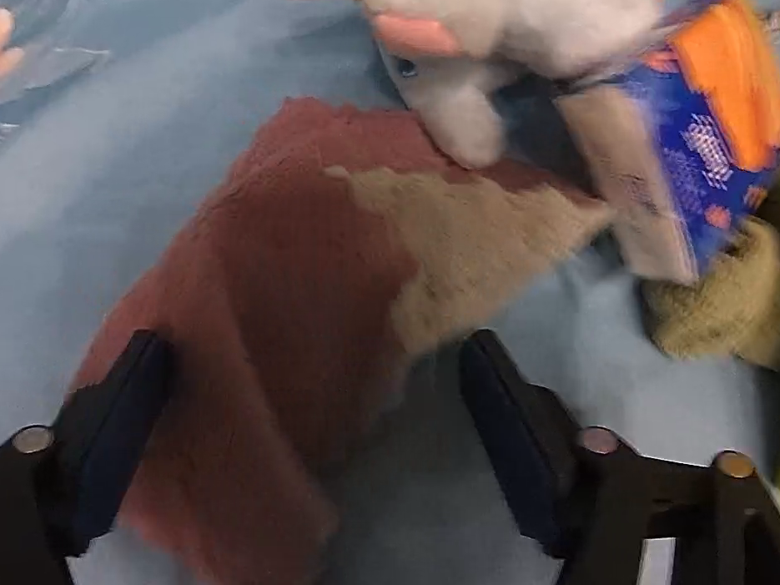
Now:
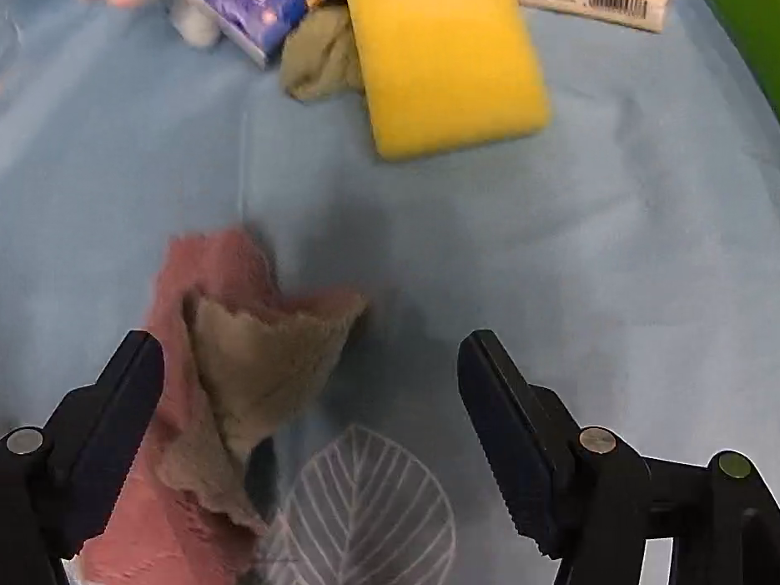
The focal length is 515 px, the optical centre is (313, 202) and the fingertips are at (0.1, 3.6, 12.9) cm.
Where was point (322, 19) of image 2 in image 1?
[763, 243]
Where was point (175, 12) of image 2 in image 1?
[425, 78]
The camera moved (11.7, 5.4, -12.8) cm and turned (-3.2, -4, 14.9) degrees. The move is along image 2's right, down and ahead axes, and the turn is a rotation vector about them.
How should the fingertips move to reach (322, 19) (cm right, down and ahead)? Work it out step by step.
Match in image 1: (763, 243)
Lens distortion: too large to triangulate
Estimated depth ≈ 21.5 cm
Right of the camera ≈ 0.4 cm
Down from the camera ≈ -8.0 cm
Offset = (right, down, depth) - fingertips = (0.4, -8.0, 21.5) - (0.1, 3.6, 12.9) = (0.3, -11.6, 8.6) cm
Between the fingers? no
